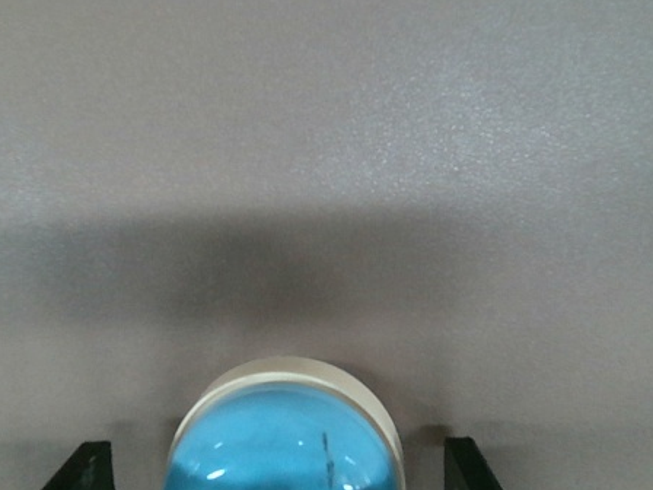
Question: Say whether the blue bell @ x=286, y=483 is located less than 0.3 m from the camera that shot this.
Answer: yep

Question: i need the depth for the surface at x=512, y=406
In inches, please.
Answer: 6 in

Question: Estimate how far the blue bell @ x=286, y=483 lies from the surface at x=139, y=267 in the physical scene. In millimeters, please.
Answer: 70 mm

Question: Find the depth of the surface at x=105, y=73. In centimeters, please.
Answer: 15 cm

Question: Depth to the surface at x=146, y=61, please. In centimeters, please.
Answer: 15 cm

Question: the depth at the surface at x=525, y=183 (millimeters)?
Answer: 146 mm

